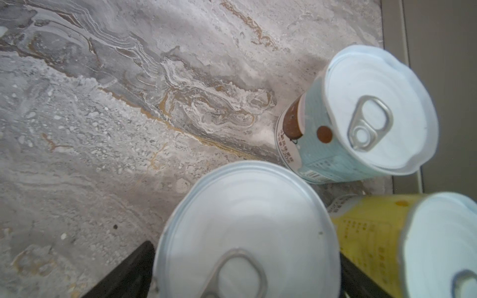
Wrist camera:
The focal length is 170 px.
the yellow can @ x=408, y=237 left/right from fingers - Right: 8.6 cm.
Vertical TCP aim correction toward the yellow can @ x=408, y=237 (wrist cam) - Up.
